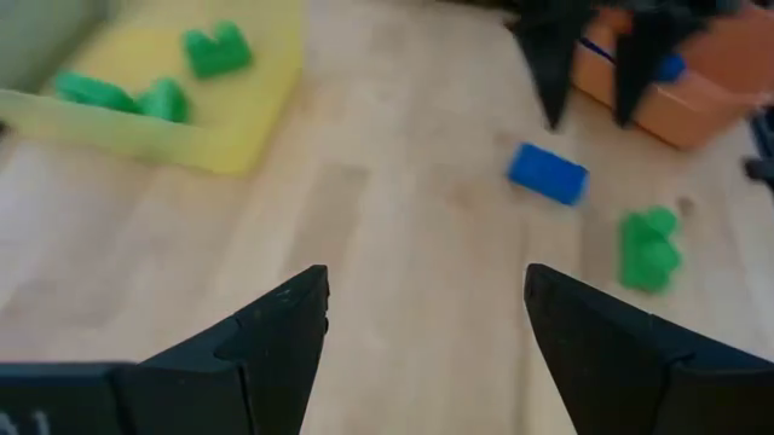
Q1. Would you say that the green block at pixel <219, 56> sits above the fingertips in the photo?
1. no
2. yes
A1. 2

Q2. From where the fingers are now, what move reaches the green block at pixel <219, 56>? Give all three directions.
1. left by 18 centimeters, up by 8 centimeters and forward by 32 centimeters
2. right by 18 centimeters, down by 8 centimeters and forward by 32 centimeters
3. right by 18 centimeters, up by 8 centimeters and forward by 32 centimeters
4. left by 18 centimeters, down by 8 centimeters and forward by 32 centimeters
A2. 1

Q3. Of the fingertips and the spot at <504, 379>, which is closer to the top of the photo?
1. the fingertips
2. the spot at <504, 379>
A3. 1

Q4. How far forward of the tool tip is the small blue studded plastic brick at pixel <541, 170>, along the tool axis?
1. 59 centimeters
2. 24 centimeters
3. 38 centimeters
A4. 2

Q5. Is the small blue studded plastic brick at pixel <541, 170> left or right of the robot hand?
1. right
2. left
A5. 1

